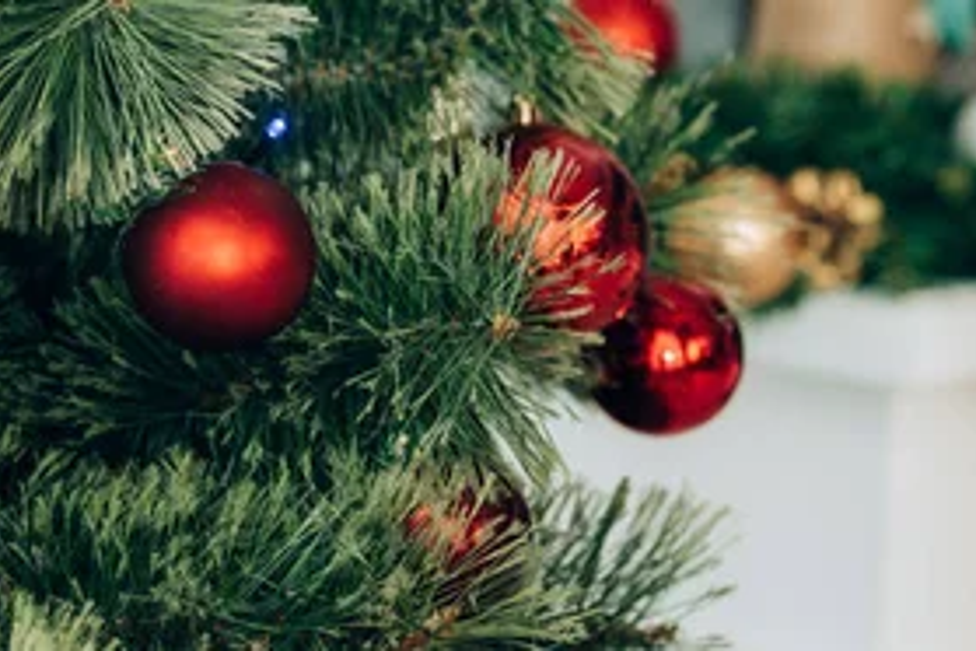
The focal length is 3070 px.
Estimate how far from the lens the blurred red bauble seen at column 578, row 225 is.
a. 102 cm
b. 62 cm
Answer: a.
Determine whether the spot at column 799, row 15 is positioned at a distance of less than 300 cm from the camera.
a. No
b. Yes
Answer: b.
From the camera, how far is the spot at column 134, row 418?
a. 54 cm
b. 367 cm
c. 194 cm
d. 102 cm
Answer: d.
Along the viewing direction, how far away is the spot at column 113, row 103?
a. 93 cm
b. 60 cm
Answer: a.
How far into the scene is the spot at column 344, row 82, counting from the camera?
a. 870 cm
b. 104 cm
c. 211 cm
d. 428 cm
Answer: b.
